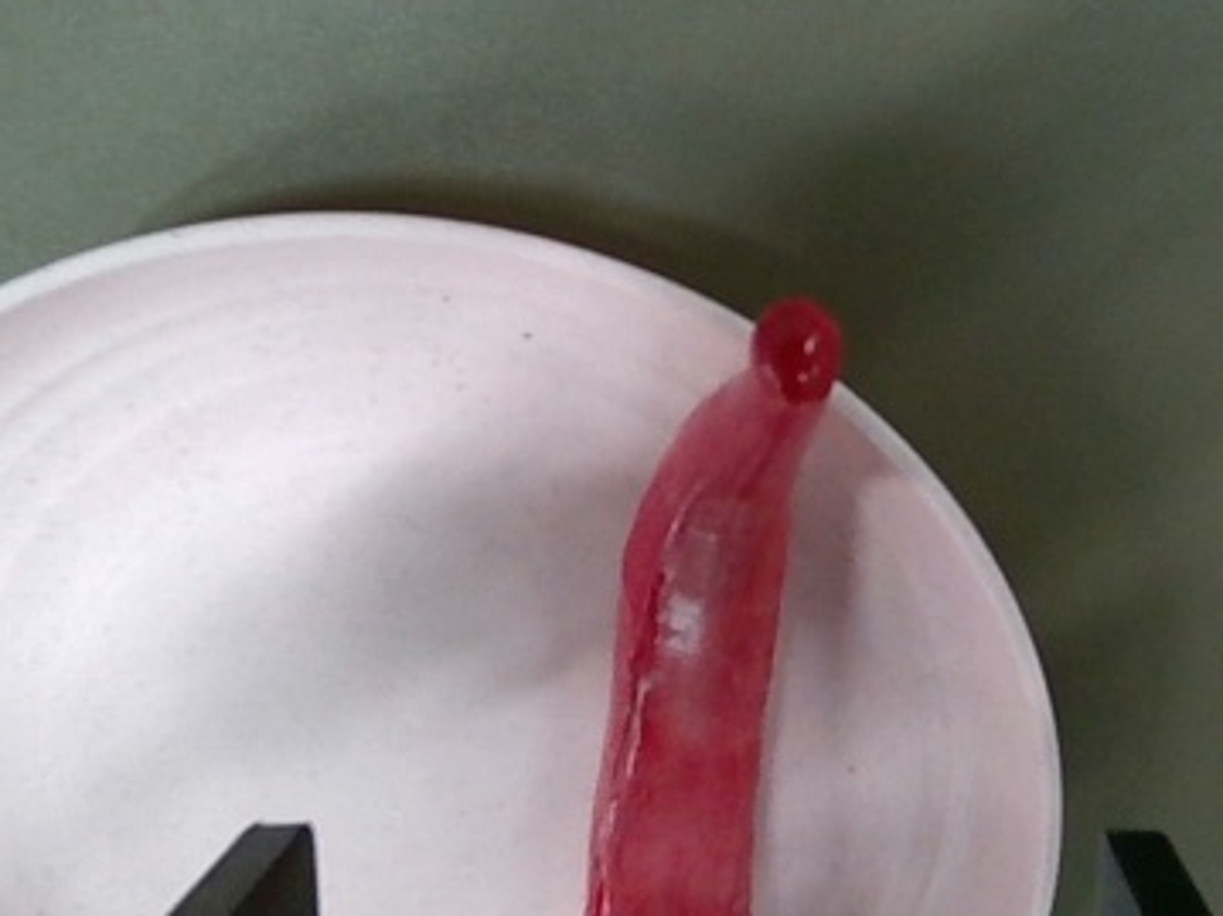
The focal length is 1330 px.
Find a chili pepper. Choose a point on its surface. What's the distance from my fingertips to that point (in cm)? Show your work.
Where the fingertips would meet: pixel (714, 857), depth ≈ 16.4 cm
Chili pepper: pixel (686, 788), depth ≈ 19.2 cm
Ahead = object depth − fingertip depth = 19.2 − 16.4 = 2.8 cm
Right of the fingertips ≈ -0.6 cm
Down from the fingertips ≈ 0.0 cm
Distance = √(ahead² + right² + down²) = √(2.8² + (-0.6)² + 0.0²) = 2.9 cm
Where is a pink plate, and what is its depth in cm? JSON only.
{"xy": [141, 618], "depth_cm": 19.8}
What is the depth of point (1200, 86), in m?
0.191
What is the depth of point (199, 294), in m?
0.174
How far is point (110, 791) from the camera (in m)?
0.206
